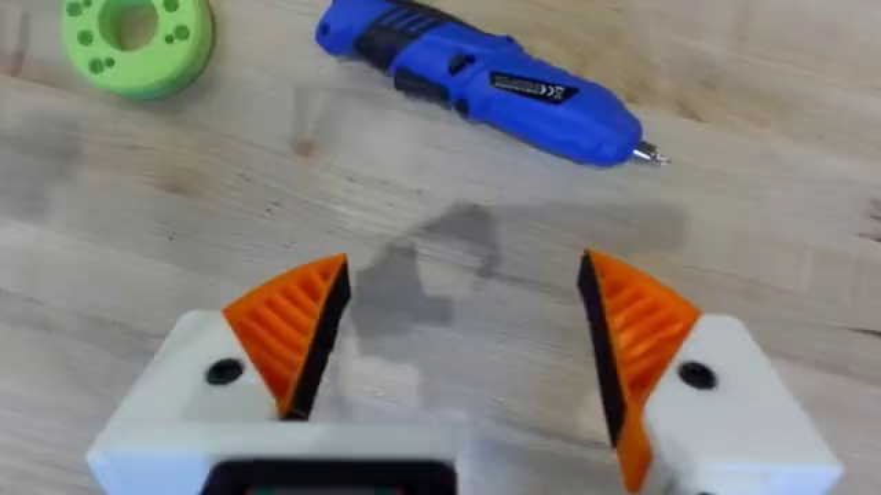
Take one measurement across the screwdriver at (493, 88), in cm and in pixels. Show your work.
Physical span ≈ 5.1 cm
Opposite edges: (480, 122), (513, 41)
Span in the image = √((513 − 480)² + (122 − 41)²) = 87 px
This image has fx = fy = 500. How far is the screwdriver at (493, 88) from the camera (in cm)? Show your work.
Distance = focal length × physical span / span in the image = 500 × 5.1 / 87 = 29.3 cm
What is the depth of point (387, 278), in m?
0.333
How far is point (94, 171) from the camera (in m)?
0.334
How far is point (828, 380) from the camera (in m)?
0.330
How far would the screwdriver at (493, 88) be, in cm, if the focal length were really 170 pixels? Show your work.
Distance = focal length × physical span / span in the image = 170 × 5.1 / 87 = 10.0 cm
